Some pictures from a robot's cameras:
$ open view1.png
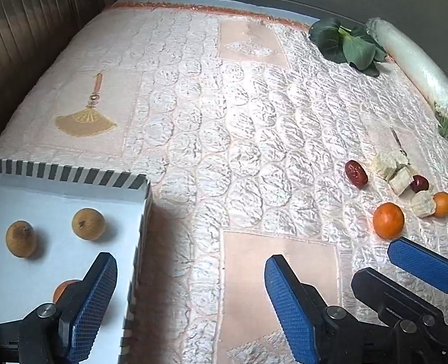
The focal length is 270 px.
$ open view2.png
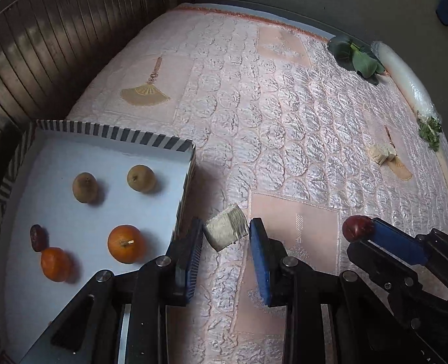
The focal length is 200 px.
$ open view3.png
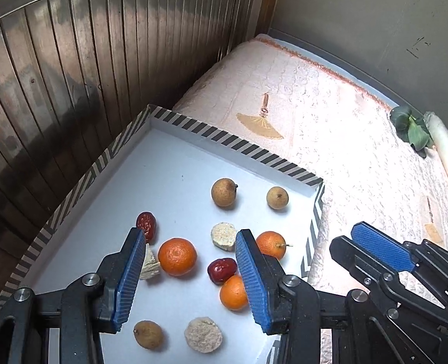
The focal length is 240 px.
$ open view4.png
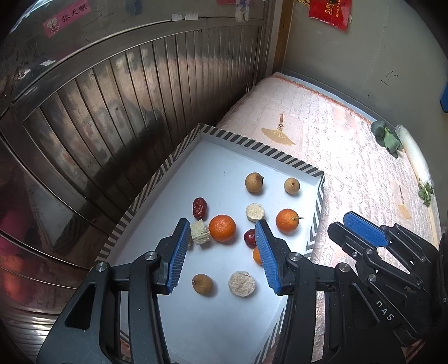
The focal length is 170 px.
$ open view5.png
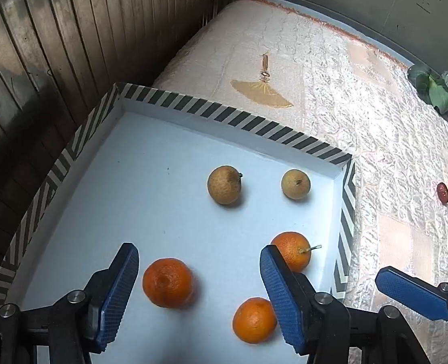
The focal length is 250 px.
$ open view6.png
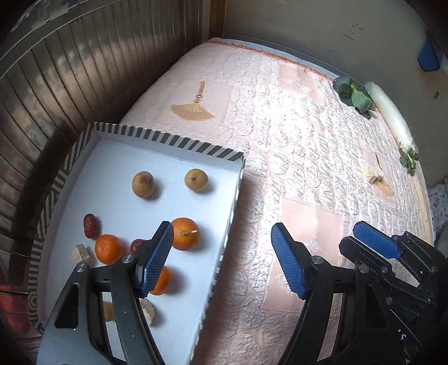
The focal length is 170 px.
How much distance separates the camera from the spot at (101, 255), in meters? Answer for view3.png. 0.193 m
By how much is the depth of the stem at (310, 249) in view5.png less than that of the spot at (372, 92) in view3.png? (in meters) 0.366 m
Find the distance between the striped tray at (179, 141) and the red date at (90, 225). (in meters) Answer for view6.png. 0.142 m
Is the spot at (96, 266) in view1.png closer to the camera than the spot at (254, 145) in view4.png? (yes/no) yes
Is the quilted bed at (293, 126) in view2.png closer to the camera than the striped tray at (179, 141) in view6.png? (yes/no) no
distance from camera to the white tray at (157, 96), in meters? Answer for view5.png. 0.203 m
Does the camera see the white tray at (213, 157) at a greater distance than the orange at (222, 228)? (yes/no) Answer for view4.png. yes
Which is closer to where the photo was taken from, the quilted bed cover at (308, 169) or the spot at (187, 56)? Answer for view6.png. the quilted bed cover at (308, 169)
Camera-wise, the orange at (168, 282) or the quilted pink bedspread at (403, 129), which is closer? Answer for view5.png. the orange
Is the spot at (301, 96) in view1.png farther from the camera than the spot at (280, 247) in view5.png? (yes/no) yes
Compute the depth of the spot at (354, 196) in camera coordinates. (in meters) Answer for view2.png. 0.198 m
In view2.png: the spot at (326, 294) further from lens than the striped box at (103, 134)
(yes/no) no
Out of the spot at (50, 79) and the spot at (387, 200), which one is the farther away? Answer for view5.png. the spot at (387, 200)
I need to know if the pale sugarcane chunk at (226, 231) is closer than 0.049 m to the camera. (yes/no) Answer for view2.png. no
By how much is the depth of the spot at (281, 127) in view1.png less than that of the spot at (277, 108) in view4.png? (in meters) 0.109 m
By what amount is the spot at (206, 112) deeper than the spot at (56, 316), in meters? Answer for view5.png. 0.150 m
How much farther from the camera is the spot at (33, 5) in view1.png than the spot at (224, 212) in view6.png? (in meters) 0.082 m
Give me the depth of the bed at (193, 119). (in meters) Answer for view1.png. 0.265 m
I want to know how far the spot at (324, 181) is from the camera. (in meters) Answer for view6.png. 0.213 m
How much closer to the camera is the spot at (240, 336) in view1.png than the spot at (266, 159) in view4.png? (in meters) 0.108 m
